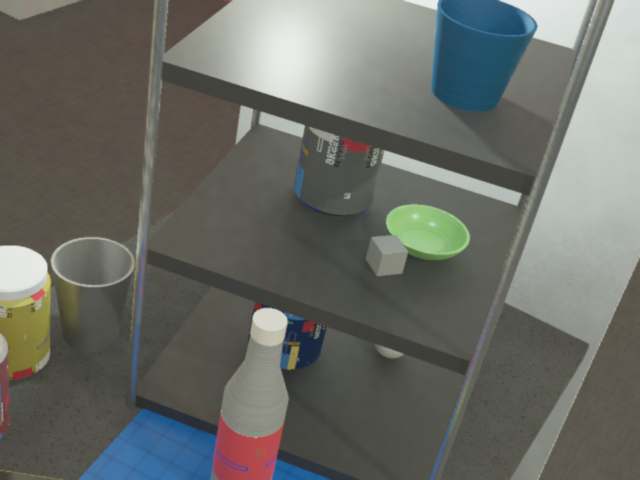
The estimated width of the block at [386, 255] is four centimetres.
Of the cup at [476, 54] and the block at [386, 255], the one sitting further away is the block.
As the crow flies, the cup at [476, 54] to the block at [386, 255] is twenty-three centimetres.
